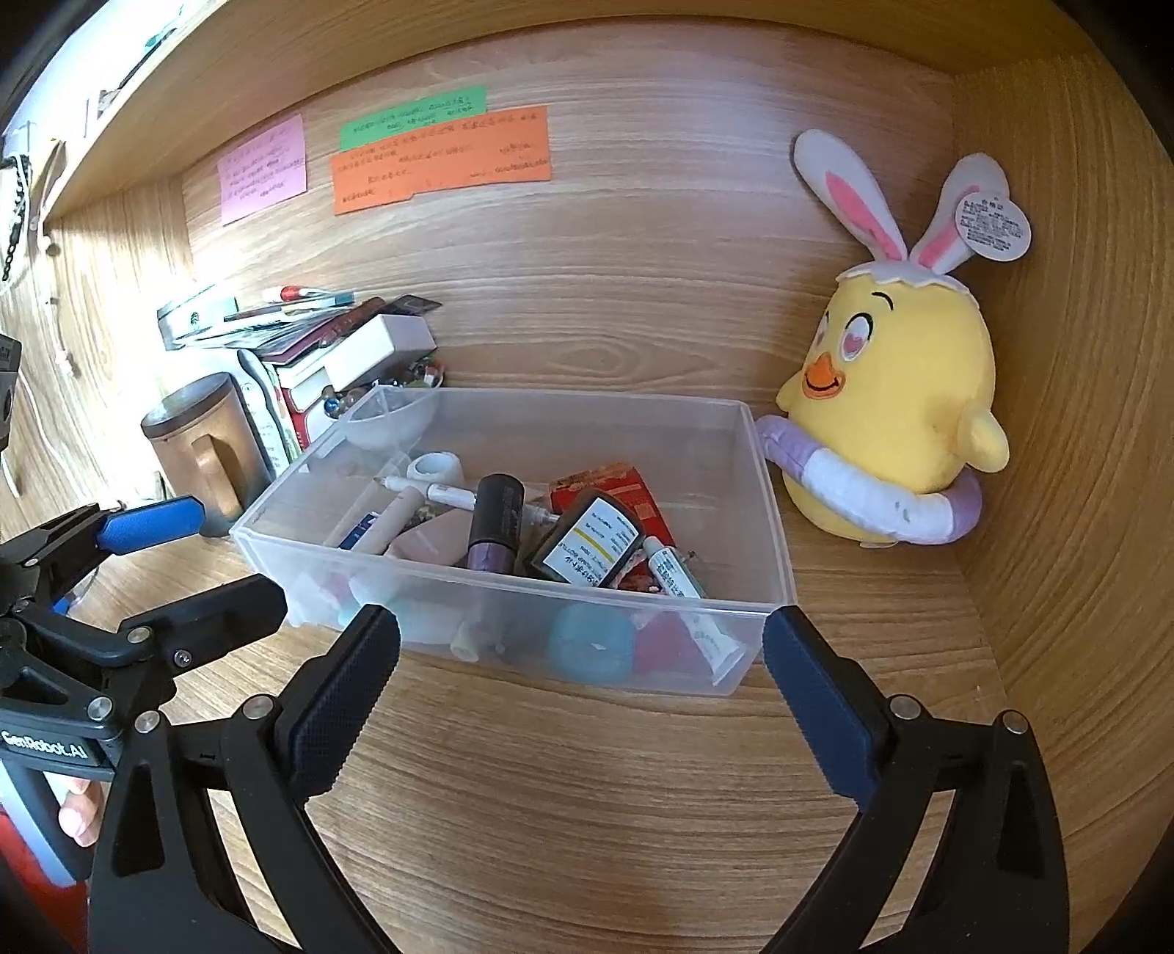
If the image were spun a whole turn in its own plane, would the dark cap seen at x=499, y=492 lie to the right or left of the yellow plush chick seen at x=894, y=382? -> left
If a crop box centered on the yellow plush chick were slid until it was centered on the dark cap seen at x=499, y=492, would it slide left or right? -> left
